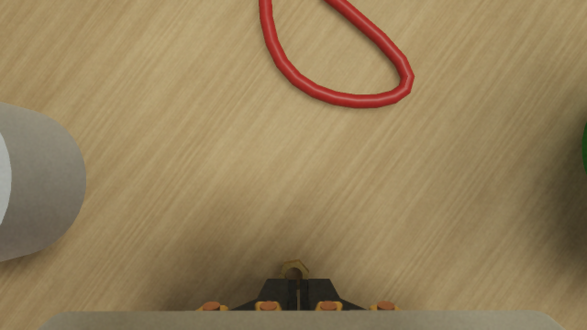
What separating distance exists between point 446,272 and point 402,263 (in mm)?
16

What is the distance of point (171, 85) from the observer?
14.9 centimetres

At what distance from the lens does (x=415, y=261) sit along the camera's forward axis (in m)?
0.144

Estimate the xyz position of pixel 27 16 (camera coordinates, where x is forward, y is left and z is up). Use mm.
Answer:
(151, 102, 57)

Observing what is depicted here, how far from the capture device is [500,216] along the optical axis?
0.144 m

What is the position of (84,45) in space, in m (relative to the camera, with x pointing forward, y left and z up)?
(0.150, 0.080, 0.046)

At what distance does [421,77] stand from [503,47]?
0.033 metres

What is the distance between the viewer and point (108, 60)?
0.150 m

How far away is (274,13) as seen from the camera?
0.149 metres

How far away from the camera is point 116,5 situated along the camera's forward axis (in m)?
0.151

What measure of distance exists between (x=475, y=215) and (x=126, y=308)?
133 millimetres

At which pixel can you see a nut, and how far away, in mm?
(297, 265), 140 mm

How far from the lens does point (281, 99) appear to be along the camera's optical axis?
14.8 cm

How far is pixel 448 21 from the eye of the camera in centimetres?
14.8

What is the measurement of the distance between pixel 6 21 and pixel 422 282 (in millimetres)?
186
